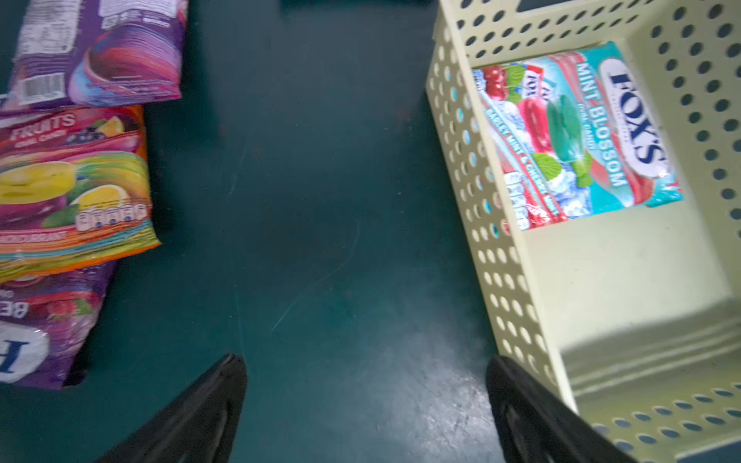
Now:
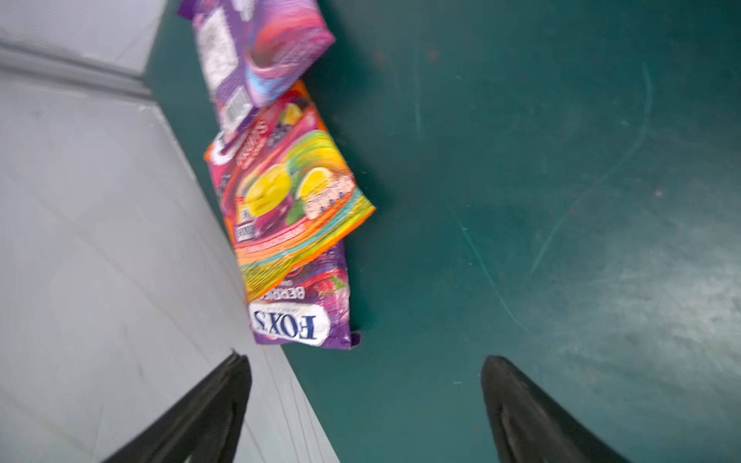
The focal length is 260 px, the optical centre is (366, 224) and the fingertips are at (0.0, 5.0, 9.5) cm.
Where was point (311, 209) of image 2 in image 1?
[85, 220]
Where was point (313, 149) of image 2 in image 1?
[119, 168]
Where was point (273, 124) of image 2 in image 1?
[84, 124]
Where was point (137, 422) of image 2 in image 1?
out of view
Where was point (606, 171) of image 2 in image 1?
[329, 272]
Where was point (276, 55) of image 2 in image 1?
[117, 74]
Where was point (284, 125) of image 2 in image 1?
[97, 131]
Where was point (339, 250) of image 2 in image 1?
[103, 273]
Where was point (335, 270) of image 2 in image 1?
[86, 292]
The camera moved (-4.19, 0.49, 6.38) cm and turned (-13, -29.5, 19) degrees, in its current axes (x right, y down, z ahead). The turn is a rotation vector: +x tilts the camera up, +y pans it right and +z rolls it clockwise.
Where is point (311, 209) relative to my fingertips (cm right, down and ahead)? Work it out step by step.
In image 1: (85, 220)
Lens distortion: small
With the camera's turn undone = (85, 220) rotated by (13, 29.5, -19) degrees = (283, 217)
Parallax in x = 283 - 311 = -28 px
Pixels from centre = 283 - 366 = -83 px
Depth = (focal length · move right - pixels from centre · move ahead) / parallax = (260 · (-4.19) - (-83) · 6.38) / (-28) = (-1089.4 - (-529.54)) / (-28) = -559.86 / (-28) = 20.0 cm
Right of the camera = (x - centre x) · depth / focal length = (311 - 366) · 20.0 / 260 = -4.2 cm
Down from the camera = (y - centre y) · depth / focal length = (209 - 224) · 20.0 / 260 = -1.2 cm
Offset = (right, down, depth) - fingertips = (-4.2, -1.2, 20.0) - (0.0, 5.0, 9.5) = (-4.2, -6.2, 10.5) cm
Would the fingertips close on that exact spot? no
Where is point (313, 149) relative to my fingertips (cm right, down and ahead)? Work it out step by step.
In image 1: (119, 168)
Lens distortion: small
With the camera's turn undone = (119, 168) rotated by (13, 29.5, -19) degrees = (284, 174)
Parallax in x = 284 - 313 = -29 px
Pixels from centre = 284 - 366 = -82 px
Depth = (focal length · move right - pixels from centre · move ahead) / parallax = (260 · (-4.19) - (-82) · 6.38) / (-29) = (-1089.4 - (-523.16)) / (-29) = -566.24 / (-29) = 19.5 cm
Right of the camera ≈ -4.0 cm
Down from the camera ≈ -5.3 cm
Offset = (right, down, depth) - fingertips = (-4.0, -5.3, 19.5) - (0.0, 5.0, 9.5) = (-4.0, -10.3, 10.0) cm
Would the fingertips close on that exact spot? no
